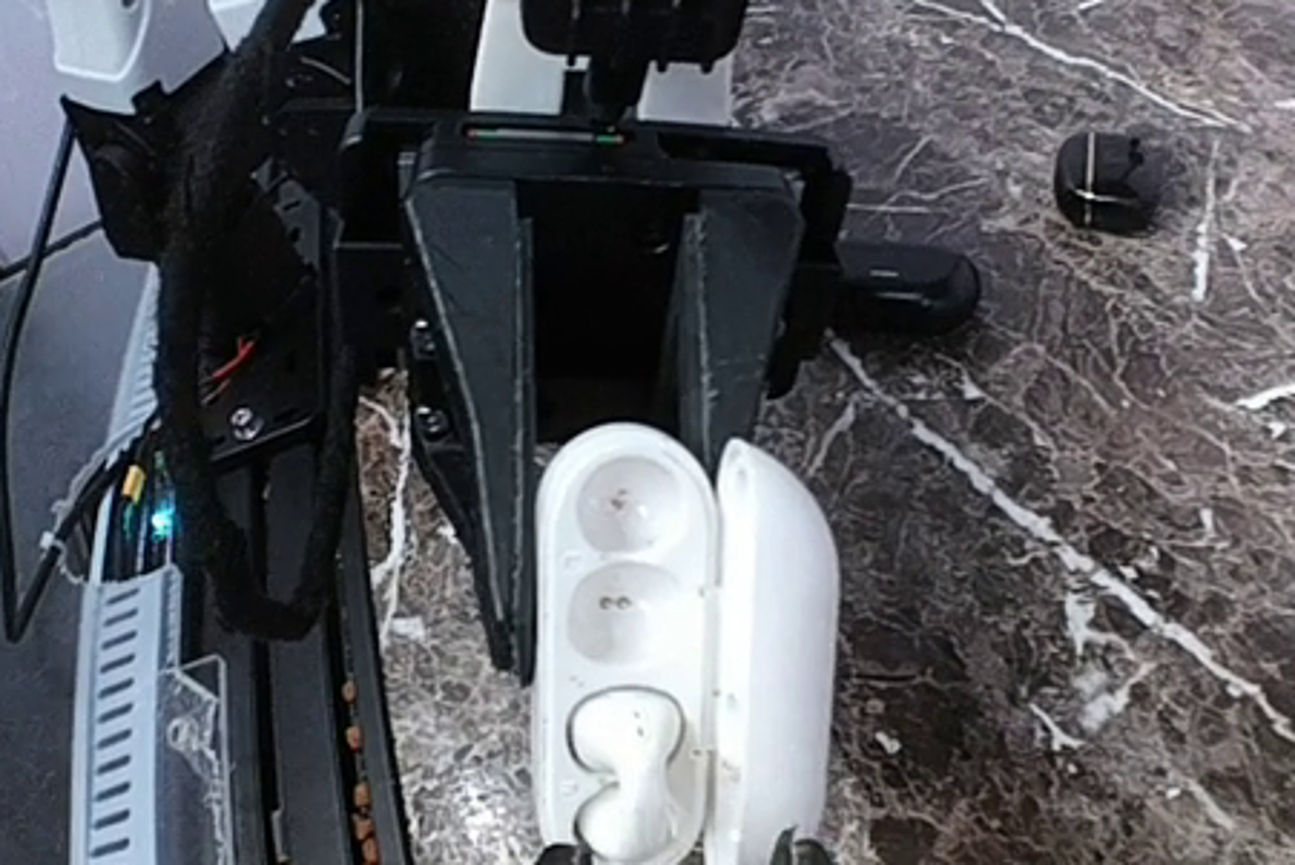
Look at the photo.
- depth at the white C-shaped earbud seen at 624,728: 127mm
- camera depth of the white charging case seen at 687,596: 131mm
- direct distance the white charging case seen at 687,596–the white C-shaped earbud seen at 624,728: 20mm
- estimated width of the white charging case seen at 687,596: 39mm
